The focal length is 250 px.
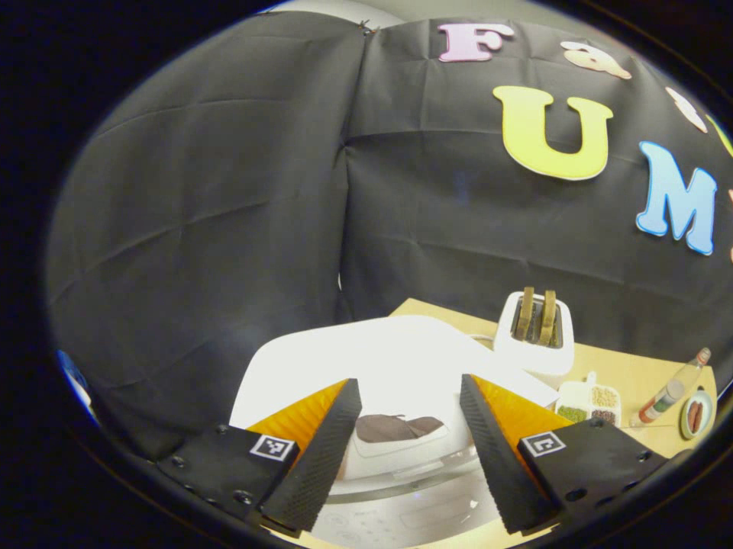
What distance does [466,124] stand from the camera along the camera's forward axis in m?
0.500

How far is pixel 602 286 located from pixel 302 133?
1.018m

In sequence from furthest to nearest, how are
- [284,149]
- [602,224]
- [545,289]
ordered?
[284,149]
[545,289]
[602,224]

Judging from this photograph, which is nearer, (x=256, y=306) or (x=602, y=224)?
(x=602, y=224)

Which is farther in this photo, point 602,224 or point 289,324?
point 289,324

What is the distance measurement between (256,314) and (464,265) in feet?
2.175

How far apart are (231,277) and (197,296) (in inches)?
5.08

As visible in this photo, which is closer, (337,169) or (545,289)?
(545,289)

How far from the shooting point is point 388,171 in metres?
0.691

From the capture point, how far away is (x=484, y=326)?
0.556 meters

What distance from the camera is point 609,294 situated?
15.32 inches

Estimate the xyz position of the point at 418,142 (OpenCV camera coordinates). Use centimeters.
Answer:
(13.5, -43.7, 59.9)

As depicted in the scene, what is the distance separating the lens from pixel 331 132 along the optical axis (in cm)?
71.5

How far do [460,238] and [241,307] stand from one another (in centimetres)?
69.1

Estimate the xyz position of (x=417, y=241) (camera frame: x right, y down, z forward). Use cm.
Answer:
(14.9, -11.3, 70.6)

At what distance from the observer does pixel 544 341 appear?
267 millimetres

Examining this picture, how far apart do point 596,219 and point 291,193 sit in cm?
85.9

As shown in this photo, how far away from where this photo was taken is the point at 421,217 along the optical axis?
67.5 centimetres

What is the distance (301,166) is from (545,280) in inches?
31.95

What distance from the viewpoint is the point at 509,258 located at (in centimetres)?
55.2

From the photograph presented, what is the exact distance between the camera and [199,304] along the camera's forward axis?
597 mm

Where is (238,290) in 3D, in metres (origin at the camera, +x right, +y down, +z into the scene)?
(-0.394, 0.054, 0.675)

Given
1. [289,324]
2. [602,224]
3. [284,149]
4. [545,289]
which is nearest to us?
[602,224]
